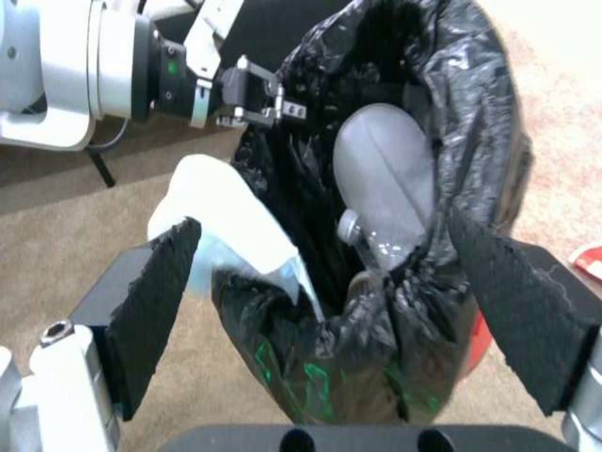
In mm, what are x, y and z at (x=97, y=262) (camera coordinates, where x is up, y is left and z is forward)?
(-70, 545, 814)

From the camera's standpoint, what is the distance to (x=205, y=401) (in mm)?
570

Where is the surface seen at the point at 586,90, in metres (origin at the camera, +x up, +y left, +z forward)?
(0.315, -0.873, 0.933)

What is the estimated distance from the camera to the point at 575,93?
0.931m

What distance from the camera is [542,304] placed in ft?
0.254

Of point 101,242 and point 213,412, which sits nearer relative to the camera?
point 213,412

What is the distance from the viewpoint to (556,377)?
7.3 centimetres

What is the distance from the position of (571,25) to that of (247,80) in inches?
57.53

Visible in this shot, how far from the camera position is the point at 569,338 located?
0.070m

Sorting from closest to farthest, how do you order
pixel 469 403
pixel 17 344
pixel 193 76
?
1. pixel 193 76
2. pixel 469 403
3. pixel 17 344

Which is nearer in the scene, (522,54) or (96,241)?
(96,241)

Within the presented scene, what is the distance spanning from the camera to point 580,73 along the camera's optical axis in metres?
0.986

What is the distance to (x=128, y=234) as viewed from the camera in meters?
0.845

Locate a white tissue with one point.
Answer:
(226, 220)

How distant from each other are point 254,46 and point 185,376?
0.615 m

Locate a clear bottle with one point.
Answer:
[376, 245]

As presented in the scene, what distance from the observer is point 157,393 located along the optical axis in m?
0.588

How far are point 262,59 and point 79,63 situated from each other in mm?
603

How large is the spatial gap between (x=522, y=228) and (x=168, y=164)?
0.962 metres
